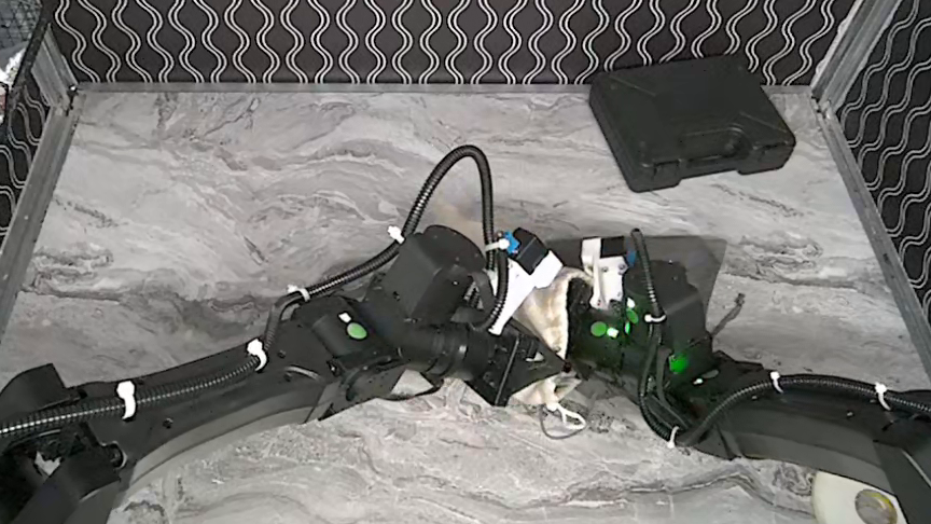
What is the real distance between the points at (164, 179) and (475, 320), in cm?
61.1
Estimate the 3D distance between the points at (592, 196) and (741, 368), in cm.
44.3
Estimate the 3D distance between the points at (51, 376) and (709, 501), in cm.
69.4
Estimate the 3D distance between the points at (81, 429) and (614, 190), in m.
0.82
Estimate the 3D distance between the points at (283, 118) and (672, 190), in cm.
56.7
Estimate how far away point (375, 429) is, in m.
0.90
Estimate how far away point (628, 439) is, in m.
0.90
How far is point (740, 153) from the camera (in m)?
1.10
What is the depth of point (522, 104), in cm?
121.5
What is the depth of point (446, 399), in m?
0.92
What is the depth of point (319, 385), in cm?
56.2
